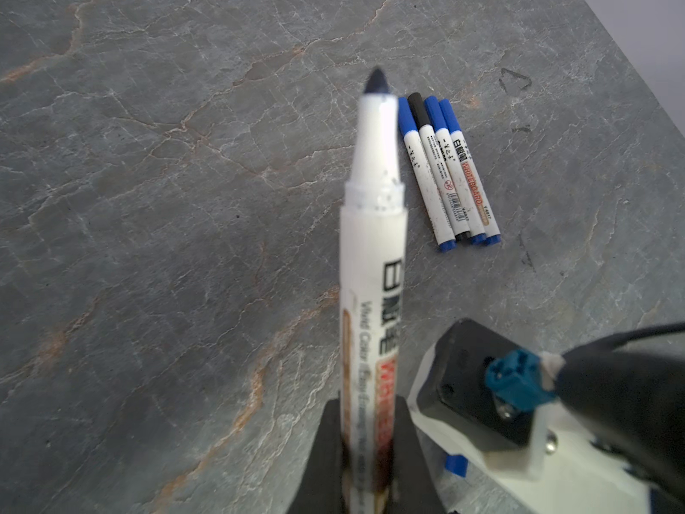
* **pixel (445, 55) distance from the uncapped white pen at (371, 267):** 340 mm.
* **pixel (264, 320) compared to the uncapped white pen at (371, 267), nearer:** The uncapped white pen at (371, 267).
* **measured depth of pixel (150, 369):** 178 mm.
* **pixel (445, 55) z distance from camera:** 305 mm.
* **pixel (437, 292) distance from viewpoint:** 229 mm.
